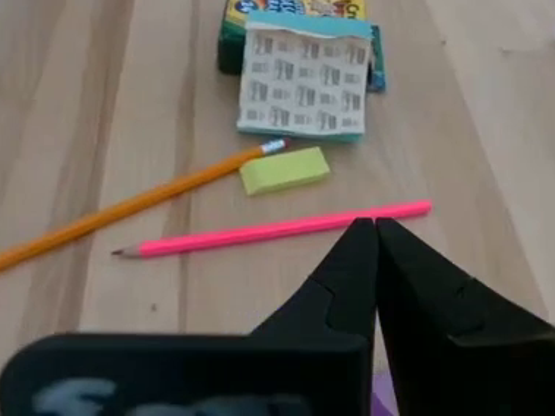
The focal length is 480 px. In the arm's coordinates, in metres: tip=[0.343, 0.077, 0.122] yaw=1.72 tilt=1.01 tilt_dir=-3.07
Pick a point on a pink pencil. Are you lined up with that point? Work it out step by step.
Pink pencil: at (204, 240)
Spot straight below the gripper: (313, 373)
Error right in the image: about -0.058 m
Error up in the image: about 0.060 m
Image right, in the arm's axes = (cos(yaw), sin(yaw)) = (cos(1.72), sin(1.72)) = (-0.149, 0.989)
Image up, in the arm's axes = (-sin(yaw), cos(yaw)) = (-0.989, -0.149)
Move = error right * image right + error up * image up = -0.058 * (-0.149, 0.989) + 0.060 * (-0.989, -0.149) = (-0.051, -0.066) m
Goal = tip + move = (0.343, 0.077) + (-0.051, -0.066) = (0.292, 0.011) m
Distance to move = sqrt((-0.051)^2 + (-0.066)^2) = 0.083 m
Lined up (within 0.02 m)? 0.083 >= 0.02, so no
